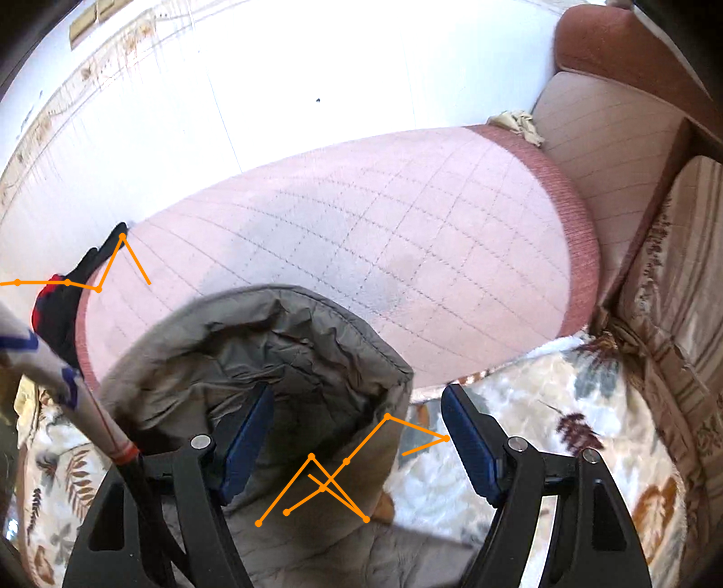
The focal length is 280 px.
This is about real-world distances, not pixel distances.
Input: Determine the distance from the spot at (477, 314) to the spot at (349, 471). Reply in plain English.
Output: Roughly 18.0 cm.
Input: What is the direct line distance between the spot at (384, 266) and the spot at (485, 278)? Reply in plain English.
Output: They're about 9.4 cm apart.
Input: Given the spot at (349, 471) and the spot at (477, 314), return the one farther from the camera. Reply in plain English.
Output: The spot at (477, 314), it's more distant.
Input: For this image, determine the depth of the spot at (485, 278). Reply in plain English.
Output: That's 23.3 cm.
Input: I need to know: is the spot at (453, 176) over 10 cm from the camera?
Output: Yes
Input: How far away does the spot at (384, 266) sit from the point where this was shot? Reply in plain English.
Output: 22.7 cm.
